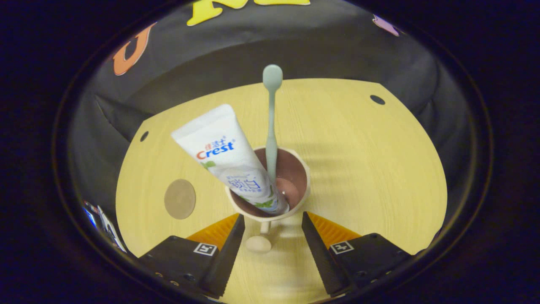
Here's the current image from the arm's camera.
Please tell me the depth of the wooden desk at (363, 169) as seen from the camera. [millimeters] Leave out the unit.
195
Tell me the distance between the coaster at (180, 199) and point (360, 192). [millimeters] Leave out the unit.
325
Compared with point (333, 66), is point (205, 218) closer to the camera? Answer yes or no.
yes
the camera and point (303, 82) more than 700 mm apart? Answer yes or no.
no
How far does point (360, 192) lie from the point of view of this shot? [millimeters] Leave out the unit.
176
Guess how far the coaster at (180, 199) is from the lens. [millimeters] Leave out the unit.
206
